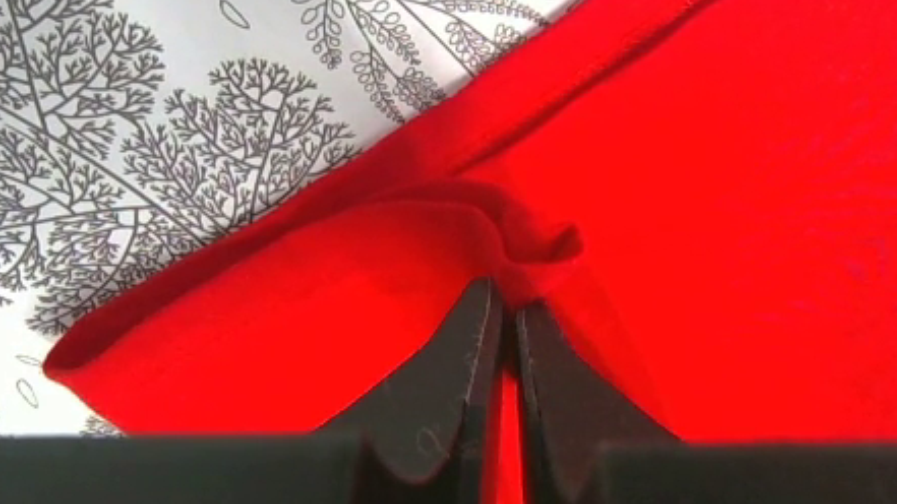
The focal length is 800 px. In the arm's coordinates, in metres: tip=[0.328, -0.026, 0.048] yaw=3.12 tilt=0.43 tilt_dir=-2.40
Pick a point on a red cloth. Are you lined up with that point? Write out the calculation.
Red cloth: at (832, 179)
Where the gripper would land: (480, 256)
Error right in the picture ~ 0.095 m
Error up in the picture ~ -0.007 m, after correcting for the viewing angle (in raw pixels, the point is above the landing spot)
Picture right, in the arm's axes = (cos(yaw), sin(yaw)) = (cos(3.12), sin(3.12)) = (-1.000, 0.022)
Picture up, in the arm's axes = (-sin(yaw), cos(yaw)) = (-0.022, -1.000)
Move = error right * picture right + error up * picture up = 0.095 * (-1.000, 0.022) + (-0.007) * (-0.022, -1.000) = (-0.095, 0.009) m
Goal = tip + move = (0.328, -0.026) + (-0.095, 0.009) = (0.233, -0.017) m
Distance to move = sqrt((-0.095)**2 + 0.009**2) = 0.095 m
Lined up (within 0.02 m)? 0.095 >= 0.02, so no
